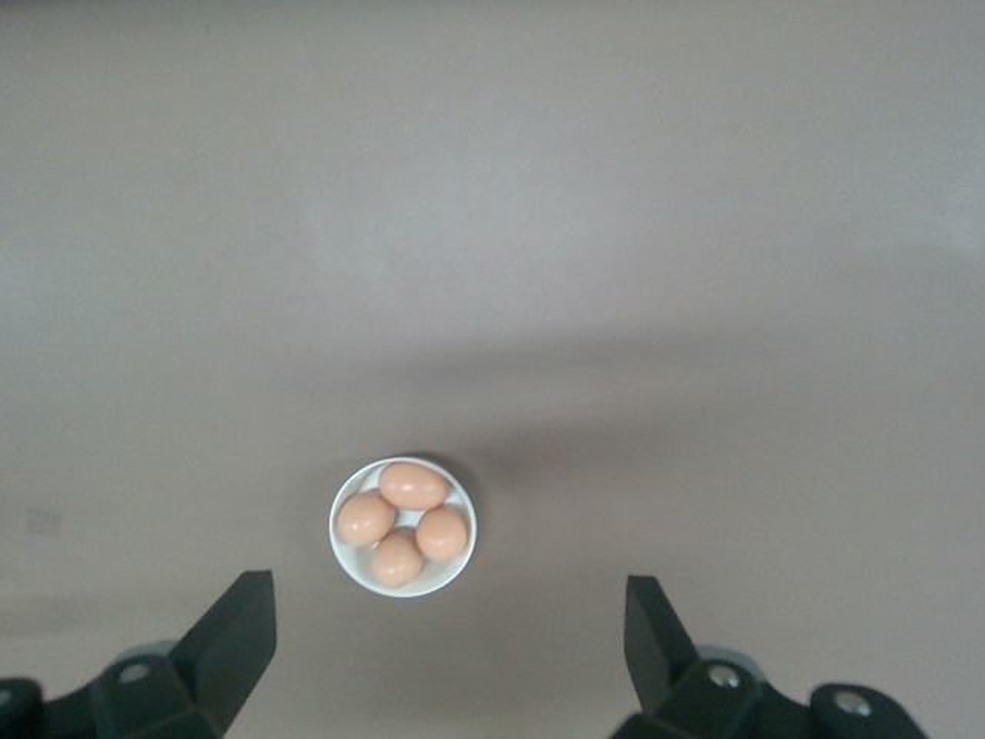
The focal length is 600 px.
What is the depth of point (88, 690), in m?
0.108
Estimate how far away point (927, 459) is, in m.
0.523
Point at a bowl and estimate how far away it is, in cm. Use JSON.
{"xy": [436, 576], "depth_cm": 49.5}
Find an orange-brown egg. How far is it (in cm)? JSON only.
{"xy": [442, 530], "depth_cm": 48.6}
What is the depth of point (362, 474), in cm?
49.3
